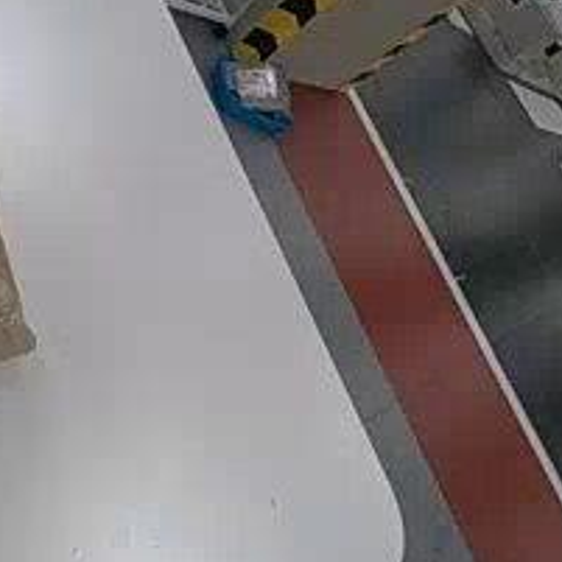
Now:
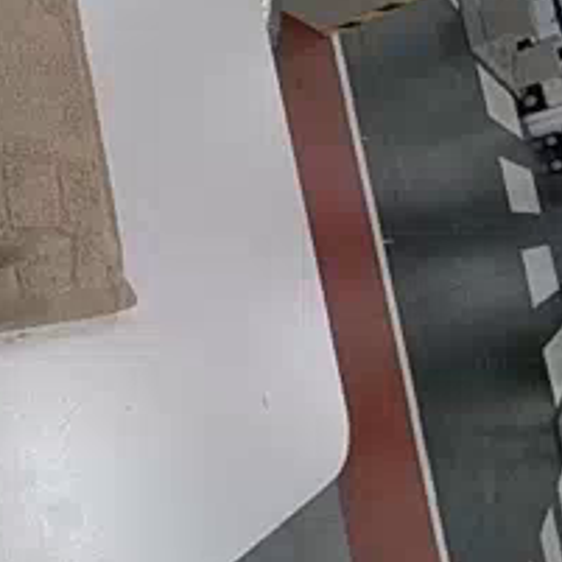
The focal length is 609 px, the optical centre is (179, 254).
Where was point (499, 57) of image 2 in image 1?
[530, 68]
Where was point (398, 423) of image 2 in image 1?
[528, 472]
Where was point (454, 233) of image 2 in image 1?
[533, 253]
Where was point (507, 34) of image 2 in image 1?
[532, 45]
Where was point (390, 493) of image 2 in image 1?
[541, 556]
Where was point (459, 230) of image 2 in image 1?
[538, 249]
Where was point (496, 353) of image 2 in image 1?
out of view
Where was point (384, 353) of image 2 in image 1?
[490, 398]
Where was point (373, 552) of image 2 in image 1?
out of view
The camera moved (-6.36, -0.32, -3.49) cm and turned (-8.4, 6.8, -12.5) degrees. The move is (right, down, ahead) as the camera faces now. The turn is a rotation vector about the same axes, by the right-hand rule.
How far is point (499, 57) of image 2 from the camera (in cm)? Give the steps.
Match in image 1: (530, 68)
Lens distortion: small
Corrected for the turn = (530, 68) rotated by (8.4, -6.8, 12.5) degrees = (493, 55)
Parallax in x = 493 - 499 = -6 px, too small to triangulate
Depth: about 653.2 cm
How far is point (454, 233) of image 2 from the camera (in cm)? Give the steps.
Match in image 1: (533, 253)
Lens distortion: small
Corrected for the turn = (533, 253) rotated by (8.4, -6.8, 12.5) degrees = (445, 232)
Parallax in x = 445 - 454 = -9 px, too small to triangulate
Depth: about 403.1 cm
